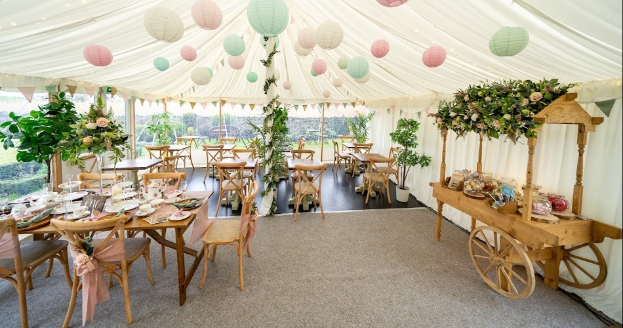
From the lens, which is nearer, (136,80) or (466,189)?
(466,189)

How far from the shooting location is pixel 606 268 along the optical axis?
7.97 ft

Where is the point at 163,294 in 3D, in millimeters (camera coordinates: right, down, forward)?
(-1458, 1283, 2541)

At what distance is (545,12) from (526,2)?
0.15 m

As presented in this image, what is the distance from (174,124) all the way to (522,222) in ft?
29.4

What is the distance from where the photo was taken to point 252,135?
10227 millimetres

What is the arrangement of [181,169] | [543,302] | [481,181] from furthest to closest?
[181,169]
[481,181]
[543,302]

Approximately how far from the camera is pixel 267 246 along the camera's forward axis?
3506 mm

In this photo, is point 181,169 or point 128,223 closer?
point 128,223

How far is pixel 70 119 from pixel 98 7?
1.76 meters

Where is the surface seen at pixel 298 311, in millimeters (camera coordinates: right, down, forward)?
(-123, 1348, 2359)

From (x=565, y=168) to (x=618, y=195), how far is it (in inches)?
19.6

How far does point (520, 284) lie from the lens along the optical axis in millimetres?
2826

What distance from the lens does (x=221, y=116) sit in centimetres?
916

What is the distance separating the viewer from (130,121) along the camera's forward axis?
22.7 ft

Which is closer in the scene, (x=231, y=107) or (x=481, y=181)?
(x=481, y=181)

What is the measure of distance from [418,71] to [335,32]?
188 cm

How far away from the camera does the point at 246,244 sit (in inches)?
109

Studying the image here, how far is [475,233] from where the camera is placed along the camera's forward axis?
110 inches

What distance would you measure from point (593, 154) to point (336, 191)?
4295 millimetres

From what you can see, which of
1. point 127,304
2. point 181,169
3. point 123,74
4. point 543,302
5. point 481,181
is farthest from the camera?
point 181,169

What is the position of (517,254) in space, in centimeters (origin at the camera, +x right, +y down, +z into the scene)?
(210, 93, 263)

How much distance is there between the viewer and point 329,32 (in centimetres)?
264
